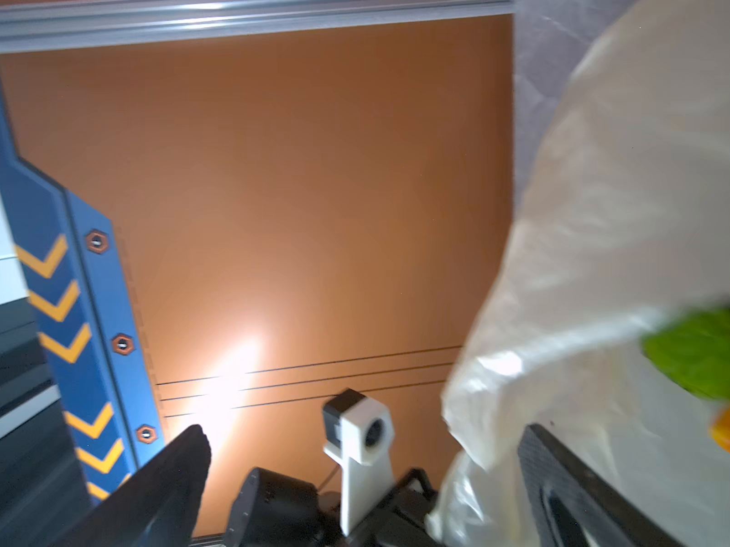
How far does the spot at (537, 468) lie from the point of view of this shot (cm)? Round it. about 9 cm
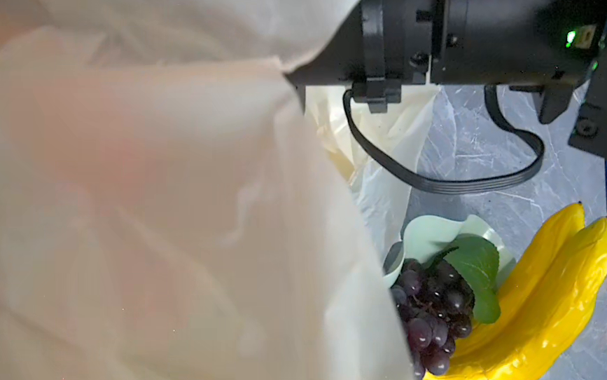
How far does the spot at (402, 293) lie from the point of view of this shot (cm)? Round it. about 33 cm
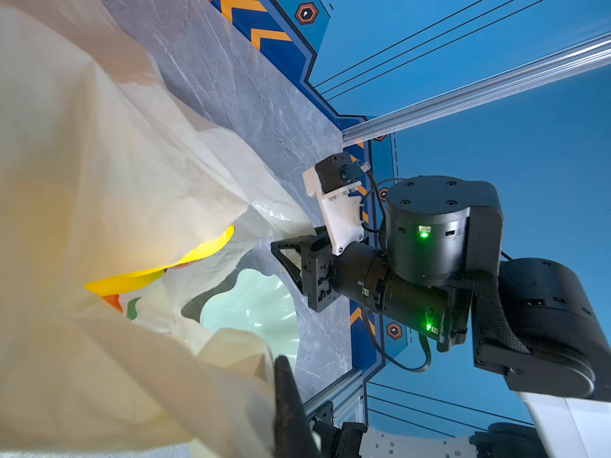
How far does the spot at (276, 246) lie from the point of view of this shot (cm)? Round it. about 32 cm
